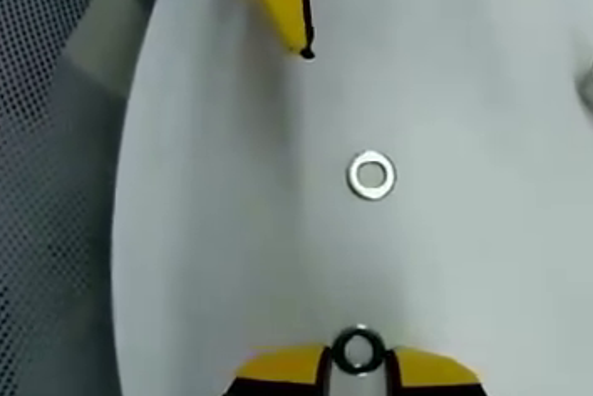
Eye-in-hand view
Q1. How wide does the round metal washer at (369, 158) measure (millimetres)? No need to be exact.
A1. 18 mm

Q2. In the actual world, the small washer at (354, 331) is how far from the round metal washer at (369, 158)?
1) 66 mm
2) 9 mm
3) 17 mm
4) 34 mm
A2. 1)

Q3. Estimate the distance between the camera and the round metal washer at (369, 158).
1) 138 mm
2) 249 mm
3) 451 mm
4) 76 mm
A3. 1)

